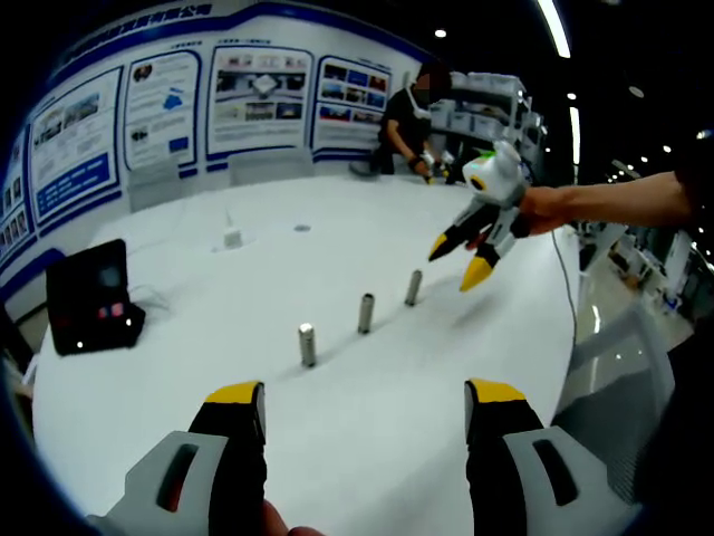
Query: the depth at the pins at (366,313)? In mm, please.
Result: Roughly 271 millimeters
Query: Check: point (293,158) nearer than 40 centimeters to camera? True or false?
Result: False
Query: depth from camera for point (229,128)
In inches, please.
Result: Roughly 58.2 inches
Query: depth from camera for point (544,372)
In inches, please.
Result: Roughly 9.4 inches
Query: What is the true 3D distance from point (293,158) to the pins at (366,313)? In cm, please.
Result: Roughly 100.8 centimeters
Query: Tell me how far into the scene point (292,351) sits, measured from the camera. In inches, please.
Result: Roughly 10.0 inches
